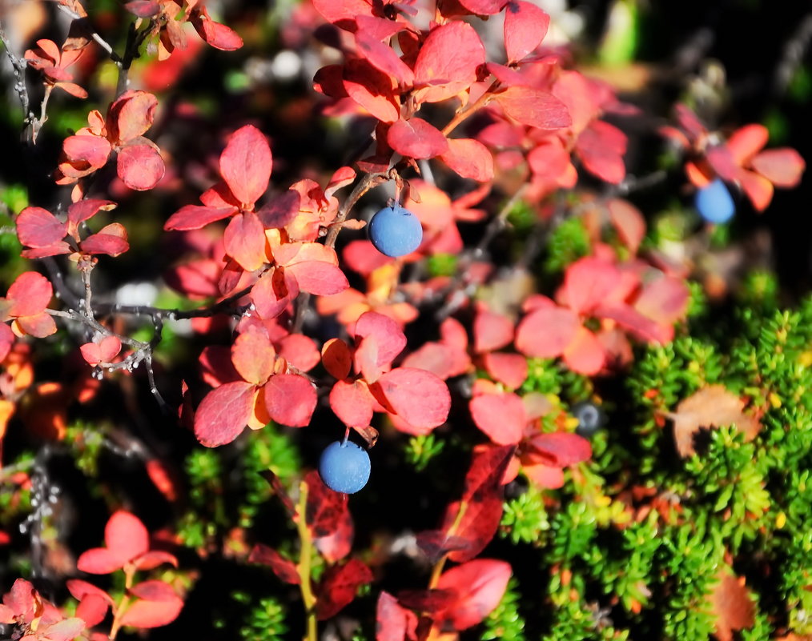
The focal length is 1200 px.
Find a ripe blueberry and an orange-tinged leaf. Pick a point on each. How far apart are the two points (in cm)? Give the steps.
Ripe blueberry: pixel (395, 231), depth ≈ 18.2 cm
Orange-tinged leaf: pixel (709, 416), depth ≈ 21.1 cm
Difference in the image plane ≈ 6.3 cm
Depth difference = 21.1 - 18.2 = 2.9 cm
Straight-line distance = √(difference in the image plane² + depth difference²) = √(6.3² + 2.9²) = 6.9 cm
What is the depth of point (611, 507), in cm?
21.5
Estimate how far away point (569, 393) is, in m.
0.24
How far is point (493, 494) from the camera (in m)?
0.20
